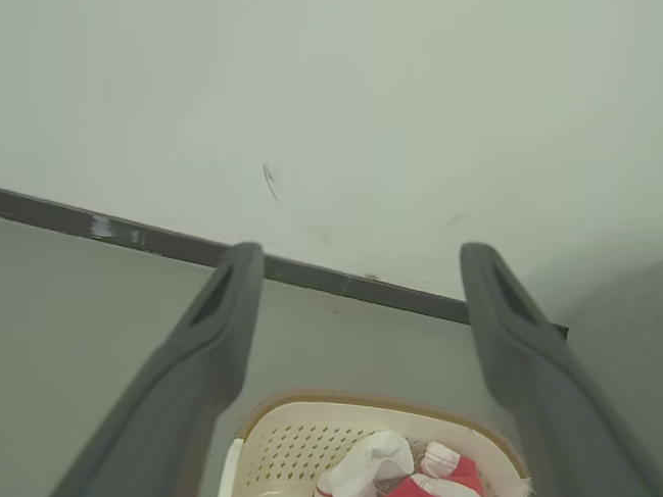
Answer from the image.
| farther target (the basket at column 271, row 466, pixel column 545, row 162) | Pixel column 545, row 162 |
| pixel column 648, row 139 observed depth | 0.581 m |
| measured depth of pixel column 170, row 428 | 0.071 m |
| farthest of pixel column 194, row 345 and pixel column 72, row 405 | Pixel column 72, row 405 |
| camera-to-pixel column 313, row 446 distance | 0.519 m |
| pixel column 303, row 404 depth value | 0.477 m |
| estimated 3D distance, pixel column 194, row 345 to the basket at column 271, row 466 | 0.486 m |
